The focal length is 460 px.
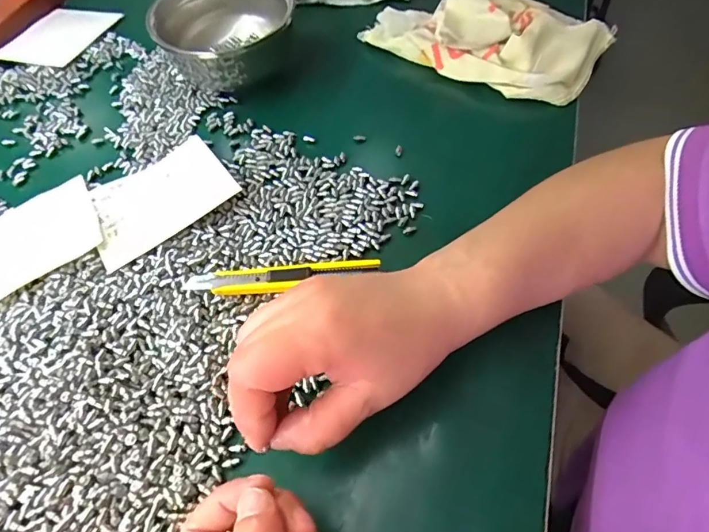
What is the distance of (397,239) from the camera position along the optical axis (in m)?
0.34

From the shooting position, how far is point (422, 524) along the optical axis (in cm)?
24.6

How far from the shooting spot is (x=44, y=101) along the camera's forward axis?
45.7 cm

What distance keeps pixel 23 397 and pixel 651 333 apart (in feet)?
1.85

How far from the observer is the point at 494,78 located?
0.41 meters

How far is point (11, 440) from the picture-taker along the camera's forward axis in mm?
275

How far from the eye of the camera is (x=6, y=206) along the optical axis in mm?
388

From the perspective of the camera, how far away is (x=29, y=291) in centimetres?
33.9

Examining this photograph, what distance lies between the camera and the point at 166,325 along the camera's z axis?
1.036 ft

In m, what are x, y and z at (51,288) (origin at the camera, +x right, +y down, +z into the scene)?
(-0.213, 0.016, 0.334)

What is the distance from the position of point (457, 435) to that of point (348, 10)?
0.46 meters

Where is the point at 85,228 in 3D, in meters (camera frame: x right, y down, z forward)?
(-0.205, -0.028, 0.360)

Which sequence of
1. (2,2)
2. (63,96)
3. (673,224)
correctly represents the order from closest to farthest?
(673,224) < (63,96) < (2,2)

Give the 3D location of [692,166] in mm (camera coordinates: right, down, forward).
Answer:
(206, -61, 272)

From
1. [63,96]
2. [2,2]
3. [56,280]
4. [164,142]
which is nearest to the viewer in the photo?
[56,280]

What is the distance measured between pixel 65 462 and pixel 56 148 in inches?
11.12

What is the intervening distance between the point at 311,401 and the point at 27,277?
0.26 meters

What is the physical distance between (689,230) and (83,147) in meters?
0.48

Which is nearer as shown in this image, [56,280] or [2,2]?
[56,280]

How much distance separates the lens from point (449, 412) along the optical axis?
267 millimetres

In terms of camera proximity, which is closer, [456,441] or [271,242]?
[456,441]

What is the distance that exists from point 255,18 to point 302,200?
205mm
